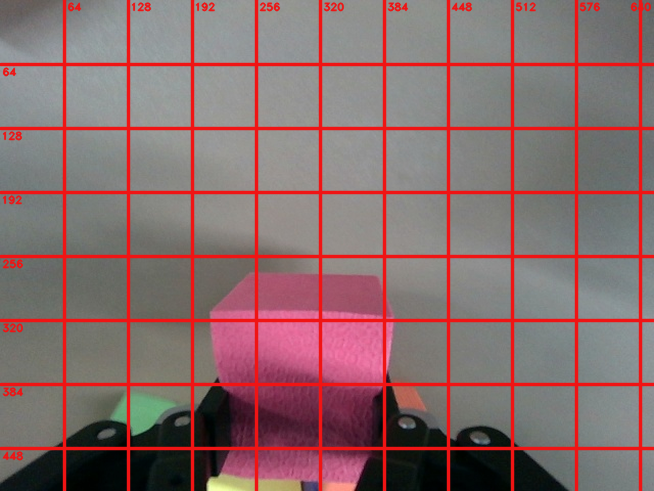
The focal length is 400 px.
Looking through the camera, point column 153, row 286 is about 10 inches away.
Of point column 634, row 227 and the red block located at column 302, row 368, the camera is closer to the red block located at column 302, row 368.
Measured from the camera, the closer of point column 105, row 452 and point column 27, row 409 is point column 105, row 452.
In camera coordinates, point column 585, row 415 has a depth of 13 inches.
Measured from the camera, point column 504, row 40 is 10 inches away.
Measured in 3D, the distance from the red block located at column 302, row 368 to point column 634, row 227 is 11 inches.
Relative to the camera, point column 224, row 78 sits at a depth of 9 inches.
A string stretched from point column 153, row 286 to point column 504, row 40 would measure 11 inches.
